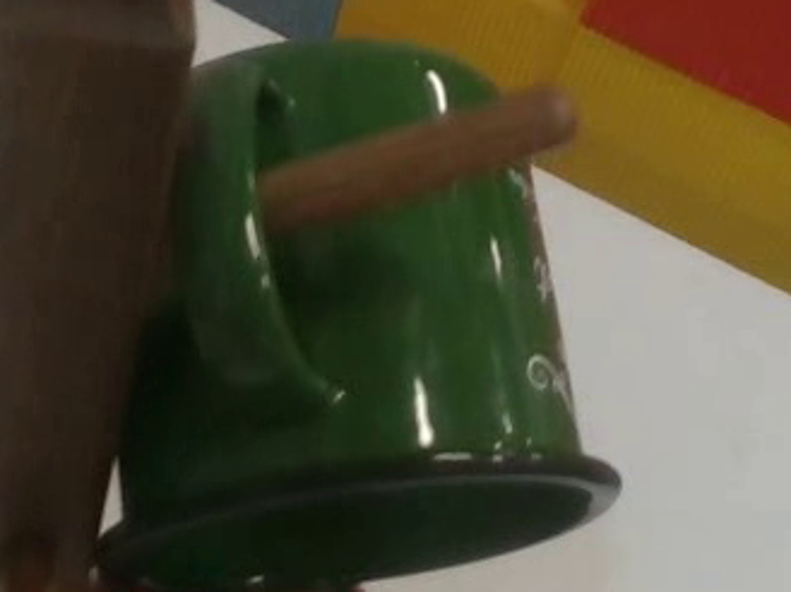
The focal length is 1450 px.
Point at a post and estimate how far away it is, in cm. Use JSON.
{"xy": [68, 265], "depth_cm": 19.6}
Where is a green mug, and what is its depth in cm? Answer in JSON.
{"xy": [390, 362], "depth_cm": 22.2}
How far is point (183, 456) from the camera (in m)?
0.223
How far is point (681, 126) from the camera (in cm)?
91.5
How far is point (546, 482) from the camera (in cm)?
23.3
